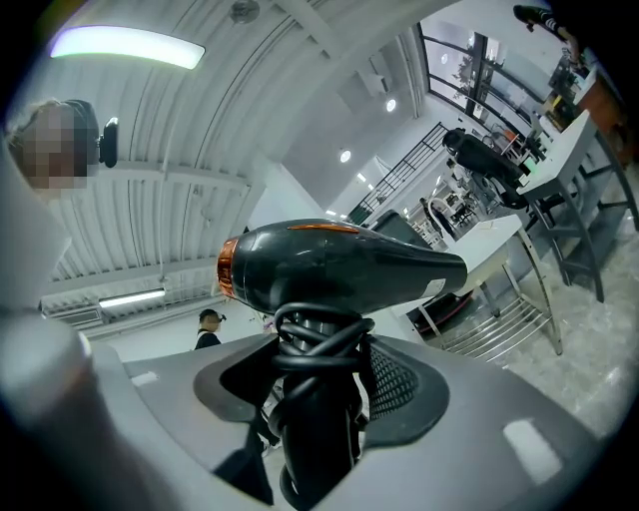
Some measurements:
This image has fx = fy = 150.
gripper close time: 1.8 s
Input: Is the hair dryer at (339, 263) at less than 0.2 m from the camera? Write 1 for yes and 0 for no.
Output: 1
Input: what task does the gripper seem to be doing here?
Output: handling a hair dryer
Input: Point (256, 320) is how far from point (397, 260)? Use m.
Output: roughly 4.663 m
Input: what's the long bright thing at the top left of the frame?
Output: a ceiling light
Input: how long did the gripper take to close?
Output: The gripper took 1.8 s to close.
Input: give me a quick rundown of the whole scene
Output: A dark hair dryer with an orange end and its cord wrapped around the handle is right in front of the camera. Behind it is a bright indoor space with a white ribbed ceiling, pale tables and large windows at the upper right. A few people are around, including one in a dark cap at the lower left.
